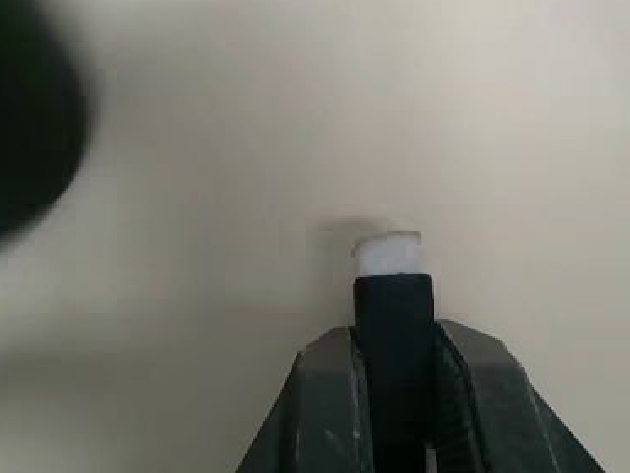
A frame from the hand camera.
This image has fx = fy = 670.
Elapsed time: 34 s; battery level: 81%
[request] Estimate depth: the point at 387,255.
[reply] about 9.7 centimeters
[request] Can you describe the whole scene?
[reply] Two dark, scuffed gripper jaws reach in from the bottom and pinch a black piece with a whitish end. Behind it is a plain, pale surface with soft shadows, and a blurry dark rounded shape fills the upper left corner.
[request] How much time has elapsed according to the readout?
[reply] 34 seconds
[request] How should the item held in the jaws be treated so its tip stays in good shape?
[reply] Keep a steady, gentle grip on its body and avoid pressing the tip hard against the surface.
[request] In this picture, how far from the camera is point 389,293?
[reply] about 9.1 centimeters
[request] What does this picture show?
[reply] A close-up of dark gripper jaws holding a slim black item with a white tip over a pale surface.
